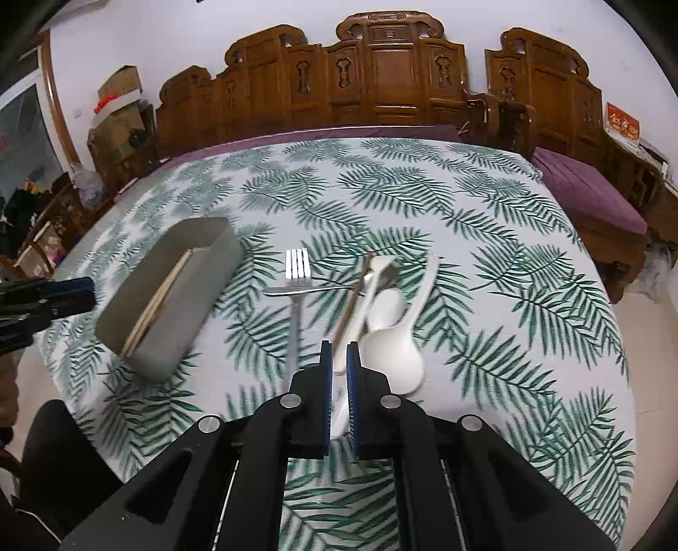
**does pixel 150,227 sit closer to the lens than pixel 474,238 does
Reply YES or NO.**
NO.

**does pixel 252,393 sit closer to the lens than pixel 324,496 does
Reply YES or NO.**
NO.

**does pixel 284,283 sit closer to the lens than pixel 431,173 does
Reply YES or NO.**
YES.

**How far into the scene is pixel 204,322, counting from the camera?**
That's 26 cm.

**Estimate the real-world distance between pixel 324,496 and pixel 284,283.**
Around 21 cm, point to point.

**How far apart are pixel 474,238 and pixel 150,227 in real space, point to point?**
I'd say 62 cm.

